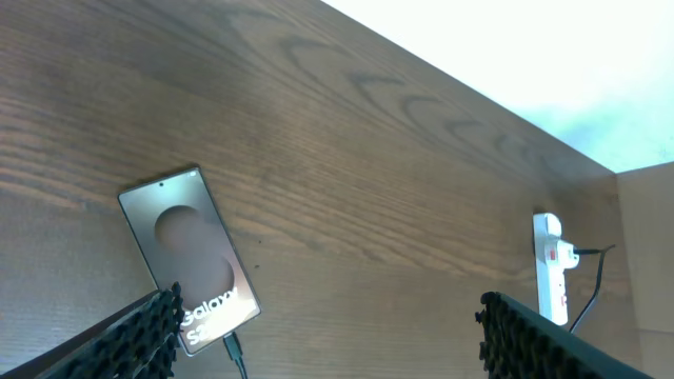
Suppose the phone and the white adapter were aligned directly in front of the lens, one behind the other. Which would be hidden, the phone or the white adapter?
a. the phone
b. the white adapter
b. the white adapter
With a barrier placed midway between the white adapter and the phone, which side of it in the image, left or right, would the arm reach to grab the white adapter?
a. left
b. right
b. right
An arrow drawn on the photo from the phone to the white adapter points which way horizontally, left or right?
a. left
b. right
b. right
